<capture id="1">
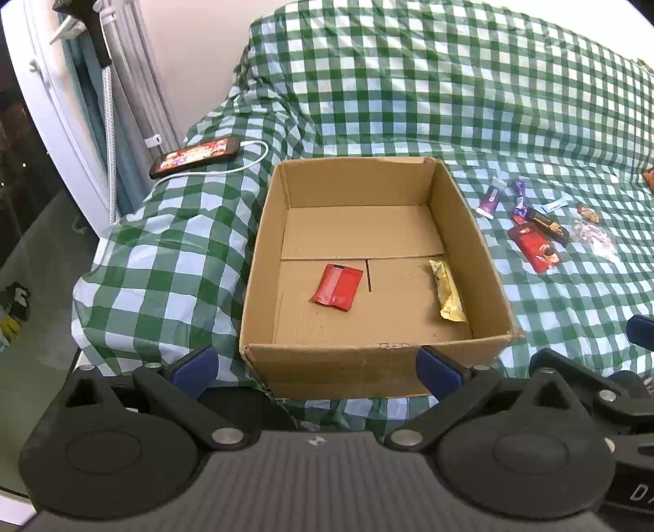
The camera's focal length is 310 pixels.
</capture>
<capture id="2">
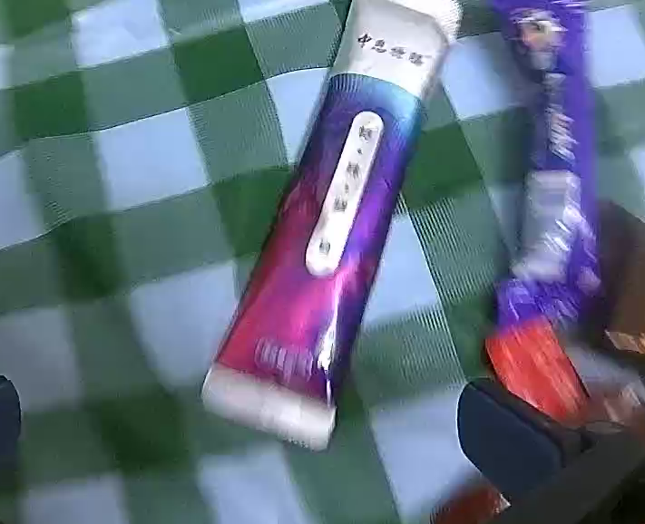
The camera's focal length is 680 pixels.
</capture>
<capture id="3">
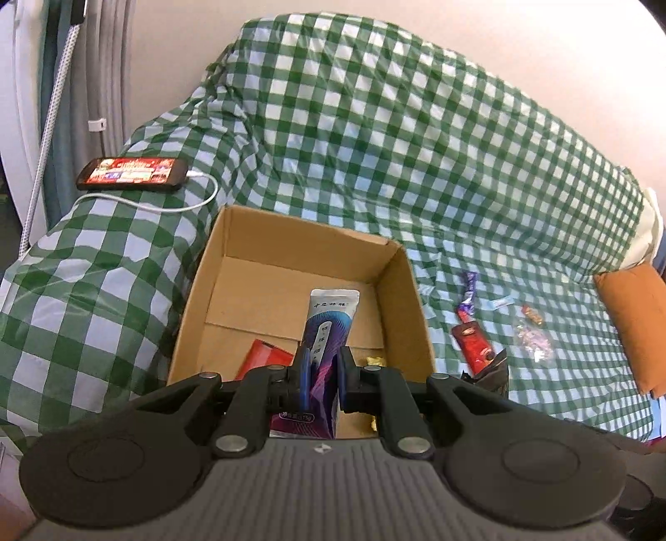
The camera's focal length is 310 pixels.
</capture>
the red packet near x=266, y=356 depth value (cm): 39
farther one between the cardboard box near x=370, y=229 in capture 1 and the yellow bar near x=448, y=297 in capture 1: cardboard box
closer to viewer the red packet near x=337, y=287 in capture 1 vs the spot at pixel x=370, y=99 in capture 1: red packet near x=337, y=287 in capture 1
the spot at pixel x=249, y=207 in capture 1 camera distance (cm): 45
